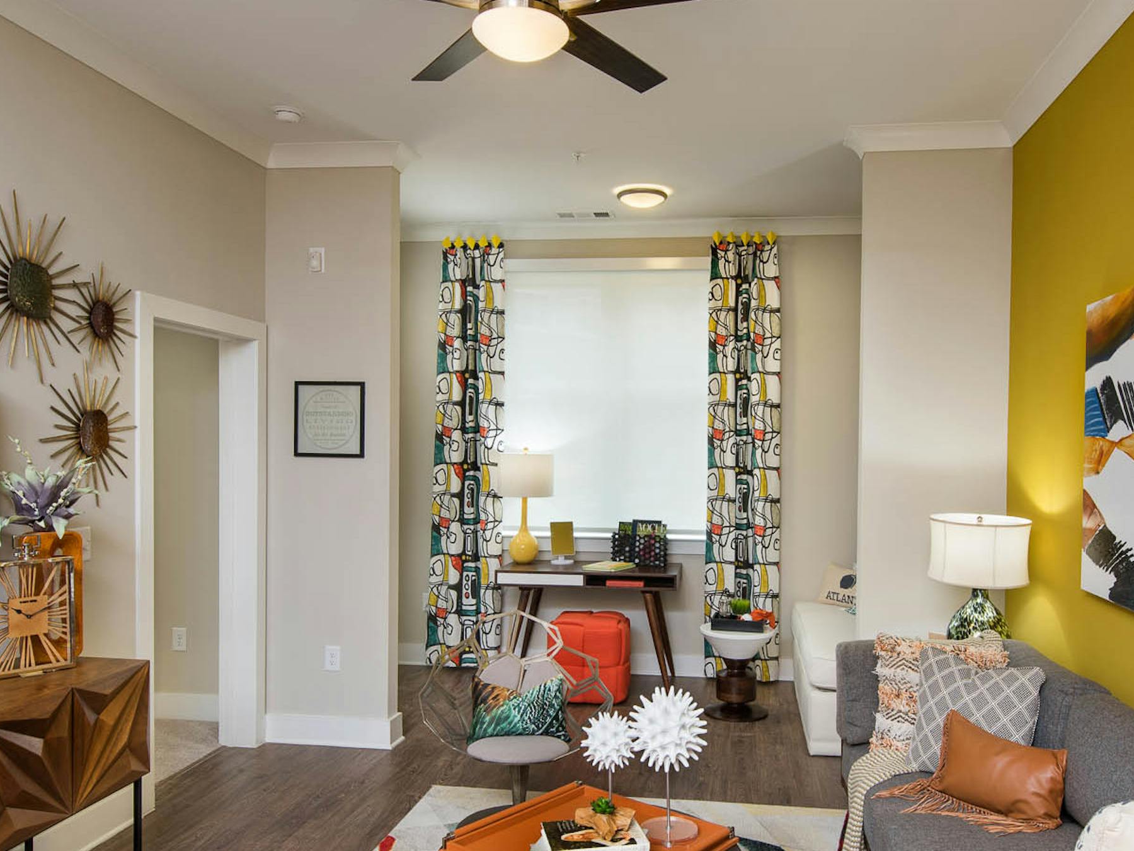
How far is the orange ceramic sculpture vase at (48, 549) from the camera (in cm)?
280.5
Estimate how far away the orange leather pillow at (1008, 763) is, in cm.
249.4
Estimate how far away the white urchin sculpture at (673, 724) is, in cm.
233.6
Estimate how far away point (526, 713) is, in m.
3.31
